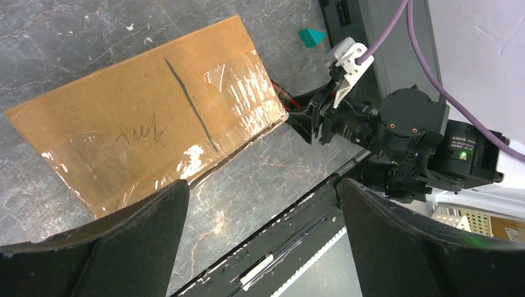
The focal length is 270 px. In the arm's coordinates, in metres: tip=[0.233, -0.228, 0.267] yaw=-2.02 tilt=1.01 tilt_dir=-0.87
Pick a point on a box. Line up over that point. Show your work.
Box: at (145, 125)
Where the gripper would land: (200, 171)
Error right in the image: about -0.045 m
Error up in the image: about 0.038 m
Image right, in the arm's axes = (cos(yaw), sin(yaw)) = (cos(-2.02), sin(-2.02)) = (-0.434, -0.901)
Image up, in the arm's axes = (-sin(yaw), cos(yaw)) = (0.901, -0.434)
Move = error right * image right + error up * image up = -0.045 * (-0.434, -0.901) + 0.038 * (0.901, -0.434) = (0.054, 0.024) m
New position = tip + move = (0.233, -0.228) + (0.054, 0.024) = (0.287, -0.204) m
Length of the move = sqrt(0.054^2 + 0.024^2) = 0.059 m
Lined up before the move (within 0.02 m)? 0.059 >= 0.02, so no
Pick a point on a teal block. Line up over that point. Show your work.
Teal block: at (312, 36)
Where the gripper would land: (200, 171)
Error right in the image: about 0.253 m
Error up in the image: about 0.221 m
Image right, in the arm's axes = (cos(yaw), sin(yaw)) = (cos(-2.02), sin(-2.02)) = (-0.434, -0.901)
Image up, in the arm's axes = (-sin(yaw), cos(yaw)) = (0.901, -0.434)
Move = error right * image right + error up * image up = 0.253 * (-0.434, -0.901) + 0.221 * (0.901, -0.434) = (0.089, -0.324) m
New position = tip + move = (0.233, -0.228) + (0.089, -0.324) = (0.322, -0.552) m
Length of the move = sqrt(0.089^2 + (-0.324)^2) = 0.336 m
Lined up before the move (within 0.02 m)? 0.336 >= 0.02, so no
